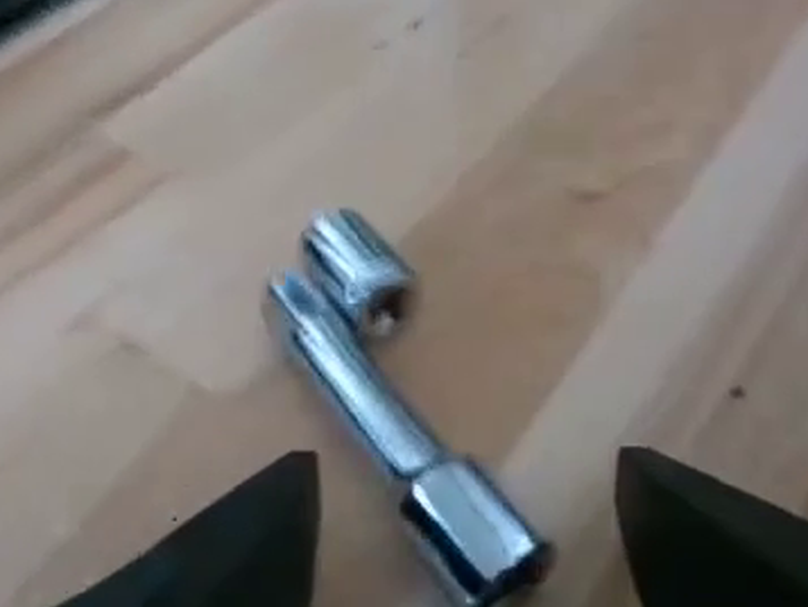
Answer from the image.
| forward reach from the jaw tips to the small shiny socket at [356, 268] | 3cm |
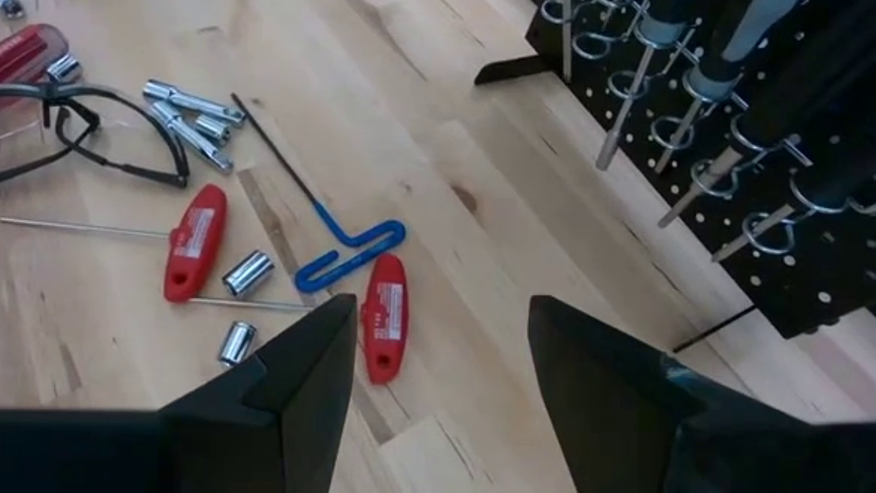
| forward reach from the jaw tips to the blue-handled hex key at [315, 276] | 17cm |
